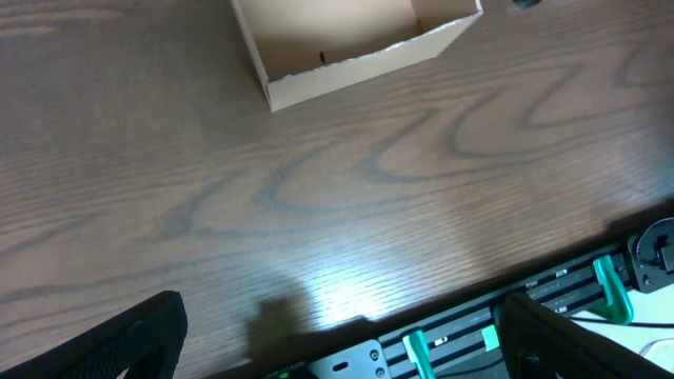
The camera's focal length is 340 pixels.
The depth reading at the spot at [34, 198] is thirty-two centimetres.
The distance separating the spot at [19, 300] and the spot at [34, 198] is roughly ten centimetres.
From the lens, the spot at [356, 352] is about thirty-four centimetres away.
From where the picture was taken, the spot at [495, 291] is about thirty-seven centimetres away.
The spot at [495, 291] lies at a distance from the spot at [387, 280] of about twelve centimetres.
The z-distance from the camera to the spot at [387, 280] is thirty-seven centimetres.
